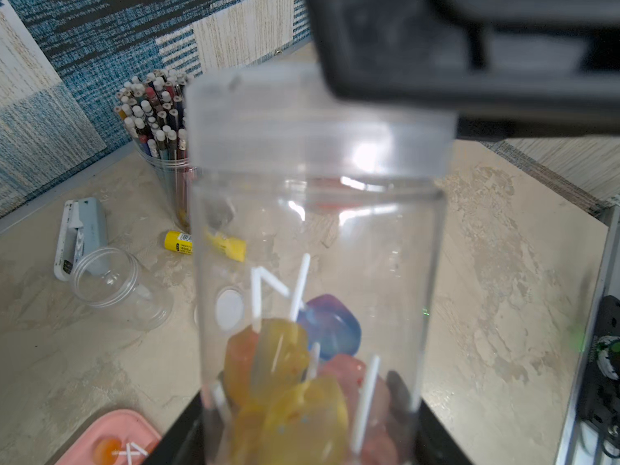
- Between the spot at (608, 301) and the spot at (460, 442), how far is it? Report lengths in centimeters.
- Approximately 32.7 cm.
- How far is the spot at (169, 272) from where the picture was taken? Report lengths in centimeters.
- Roughly 36.9 cm.
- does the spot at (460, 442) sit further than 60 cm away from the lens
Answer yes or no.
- No.
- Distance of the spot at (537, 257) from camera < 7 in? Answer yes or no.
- No.
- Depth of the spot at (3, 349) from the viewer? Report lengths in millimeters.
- Around 309 mm.
